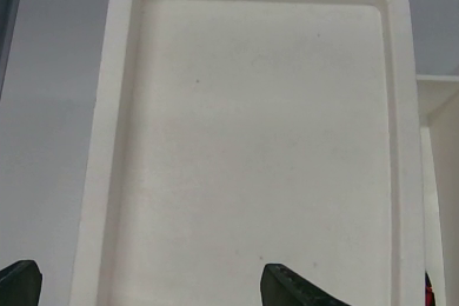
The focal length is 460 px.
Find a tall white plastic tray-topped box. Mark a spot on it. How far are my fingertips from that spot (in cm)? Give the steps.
Where the fingertips would meet: pixel (148, 271), depth ≈ 14.9 cm
Tall white plastic tray-topped box: pixel (255, 141), depth ≈ 28.8 cm
Forward = object depth - fingertip depth = 28.8 - 14.9 = 13.9 cm
Right of the fingertips ≈ 6.2 cm
Down from the fingertips ≈ -6.5 cm
Total distance = √(forward² + right² + down²) = √(13.9² + 6.2² + (-6.5)²) = 16.5 cm
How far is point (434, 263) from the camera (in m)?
0.45
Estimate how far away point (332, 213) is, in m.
0.28
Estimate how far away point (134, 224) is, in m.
0.28
